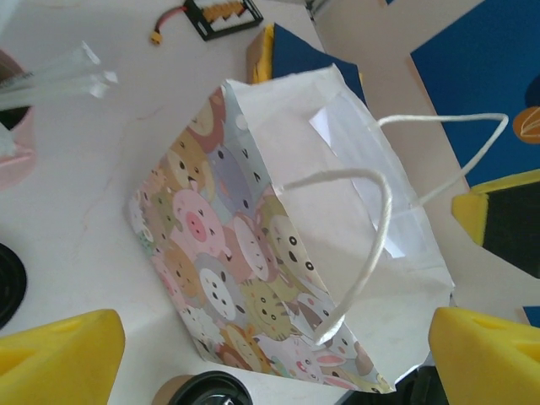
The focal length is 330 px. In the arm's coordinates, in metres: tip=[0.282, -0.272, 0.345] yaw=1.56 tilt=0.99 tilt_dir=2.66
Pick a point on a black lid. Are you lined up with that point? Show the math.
Black lid: pixel (213, 387)
Spot straight below the gripper: (99, 335)
Offset right in the image ≈ 0.084 m
Offset up in the image ≈ -0.043 m
Image right, in the arm's axes = (cos(yaw), sin(yaw)) = (cos(1.56), sin(1.56)) = (0.011, 1.000)
Image up, in the arm's axes = (-sin(yaw), cos(yaw)) = (-1.000, 0.011)
Move = offset right * image right + offset up * image up = 0.084 * (0.011, 1.000) + (-0.043) * (-1.000, 0.011) = (0.044, 0.084) m
New position = tip + move = (0.282, -0.272) + (0.044, 0.084) = (0.326, -0.188) m
Distance to move = sqrt(0.044^2 + 0.084^2) = 0.095 m
Lined up (within 0.02 m)? 0.095 >= 0.02, so no
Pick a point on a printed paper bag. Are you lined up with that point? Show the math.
Printed paper bag: pixel (250, 223)
Spot straight below the gripper: (99, 335)
Offset right in the image ≈ 0.045 m
Offset up in the image ≈ 0.065 m
Image right, in the arm's axes = (cos(yaw), sin(yaw)) = (cos(1.56), sin(1.56)) = (0.011, 1.000)
Image up, in the arm's axes = (-sin(yaw), cos(yaw)) = (-1.000, 0.011)
Move = offset right * image right + offset up * image up = 0.045 * (0.011, 1.000) + 0.065 * (-1.000, 0.011) = (-0.065, 0.046) m
New position = tip + move = (0.282, -0.272) + (-0.065, 0.046) = (0.217, -0.226) m
Distance to move = sqrt((-0.065)^2 + 0.046^2) = 0.080 m
Lined up (within 0.02 m)? 0.080 >= 0.02, so no
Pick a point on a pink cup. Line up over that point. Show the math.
Pink cup: pixel (18, 166)
Spot straight below the gripper: (99, 335)
Offset right in the image ≈ -0.103 m
Offset up in the image ≈ 0.149 m
Image right, in the arm's axes = (cos(yaw), sin(yaw)) = (cos(1.56), sin(1.56)) = (0.011, 1.000)
Image up, in the arm's axes = (-sin(yaw), cos(yaw)) = (-1.000, 0.011)
Move = offset right * image right + offset up * image up = -0.103 * (0.011, 1.000) + 0.149 * (-1.000, 0.011) = (-0.150, -0.101) m
New position = tip + move = (0.282, -0.272) + (-0.150, -0.101) = (0.132, -0.373) m
Distance to move = sqrt((-0.150)^2 + (-0.101)^2) = 0.181 m
Lined up before moving (within 0.02 m)? 0.181 >= 0.02, so no
